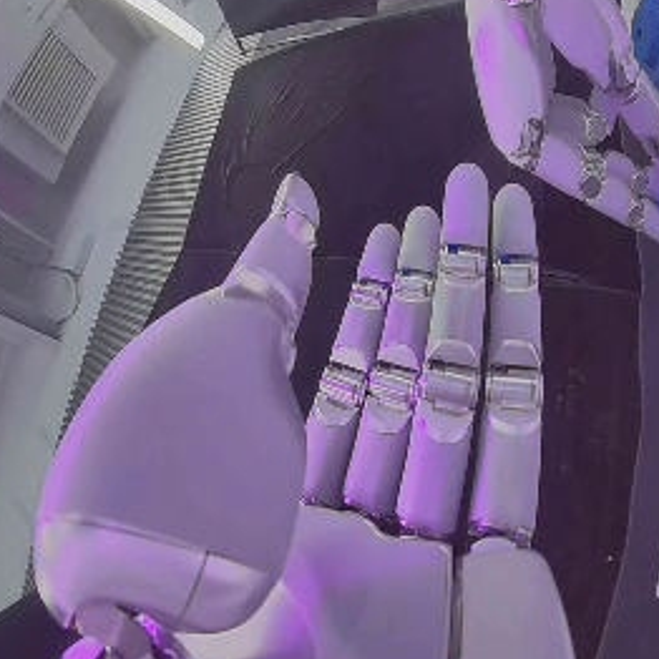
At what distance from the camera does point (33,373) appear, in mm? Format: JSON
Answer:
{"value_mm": 1531}
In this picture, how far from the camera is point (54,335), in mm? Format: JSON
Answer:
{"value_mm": 1609}
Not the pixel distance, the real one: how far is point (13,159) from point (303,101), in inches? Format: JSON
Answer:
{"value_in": 72.4}
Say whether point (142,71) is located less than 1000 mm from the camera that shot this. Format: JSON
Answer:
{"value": false}
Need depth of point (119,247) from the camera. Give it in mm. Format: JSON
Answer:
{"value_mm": 1543}
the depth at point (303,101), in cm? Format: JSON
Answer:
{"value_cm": 111.4}
